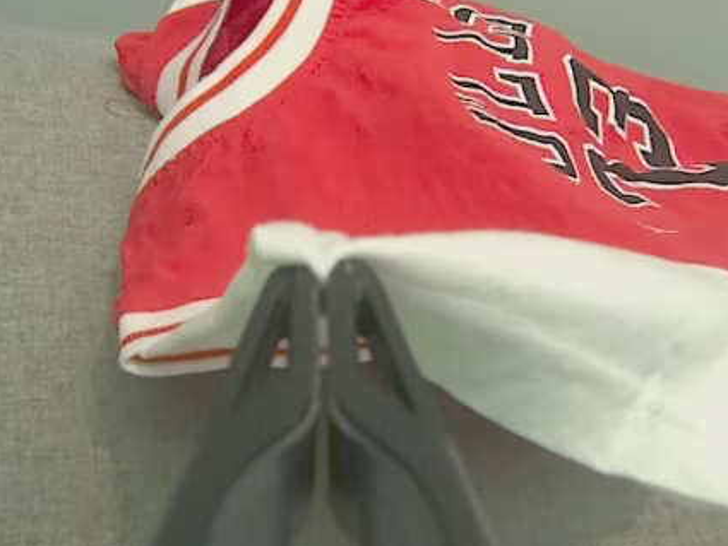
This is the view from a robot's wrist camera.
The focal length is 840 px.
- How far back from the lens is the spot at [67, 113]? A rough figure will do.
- I'd say 283 millimetres.
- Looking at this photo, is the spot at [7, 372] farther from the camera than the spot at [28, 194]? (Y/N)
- N.
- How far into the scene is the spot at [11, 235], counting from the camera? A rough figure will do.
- Around 230 millimetres.
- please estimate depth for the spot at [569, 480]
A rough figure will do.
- That's 239 millimetres.
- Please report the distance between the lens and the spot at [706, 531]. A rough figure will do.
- Its depth is about 244 millimetres.
